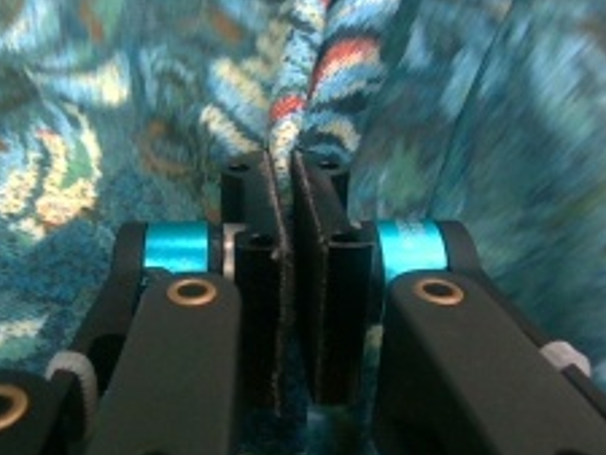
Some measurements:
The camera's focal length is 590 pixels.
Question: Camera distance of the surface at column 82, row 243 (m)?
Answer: Roughly 0.105 m

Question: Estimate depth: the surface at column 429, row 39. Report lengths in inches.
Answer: Roughly 5.7 in

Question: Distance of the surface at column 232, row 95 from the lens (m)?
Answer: Roughly 0.135 m

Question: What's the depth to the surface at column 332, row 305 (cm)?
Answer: Roughly 8.5 cm

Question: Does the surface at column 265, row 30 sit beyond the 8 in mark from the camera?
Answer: No

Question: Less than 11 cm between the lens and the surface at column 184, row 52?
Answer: No

